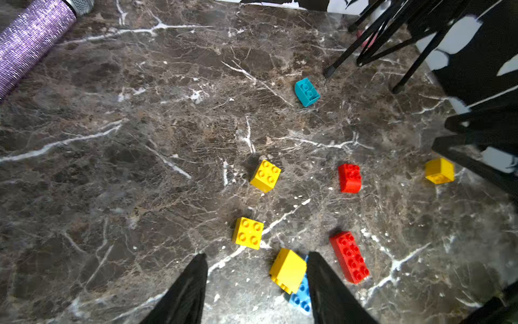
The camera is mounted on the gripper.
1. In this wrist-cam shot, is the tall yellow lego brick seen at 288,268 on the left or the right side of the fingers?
From what I can see, right.
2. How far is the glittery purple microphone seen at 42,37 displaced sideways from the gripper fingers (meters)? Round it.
About 0.31 m to the left, I think.
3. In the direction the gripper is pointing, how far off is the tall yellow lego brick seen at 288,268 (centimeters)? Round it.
Approx. 9 cm.
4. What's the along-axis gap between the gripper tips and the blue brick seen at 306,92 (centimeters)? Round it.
33 cm forward.
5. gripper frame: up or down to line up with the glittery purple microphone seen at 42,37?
The gripper should go up.
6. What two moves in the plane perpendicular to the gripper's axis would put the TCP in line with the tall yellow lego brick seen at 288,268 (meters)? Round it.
You'd move 0.05 m to the right and 0.15 m down.
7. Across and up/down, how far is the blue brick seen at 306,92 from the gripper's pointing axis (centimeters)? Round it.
Aligning the claw with the blue brick seen at 306,92 in the gripper's own frame takes 11 cm to the right and 3 cm up.
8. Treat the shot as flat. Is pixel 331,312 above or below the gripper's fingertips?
Pixel 331,312 appears below the gripper's fingertips in the shot.
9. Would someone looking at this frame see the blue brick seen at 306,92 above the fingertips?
Yes.
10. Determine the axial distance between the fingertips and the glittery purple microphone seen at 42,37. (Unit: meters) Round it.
Close to 0.25 m.
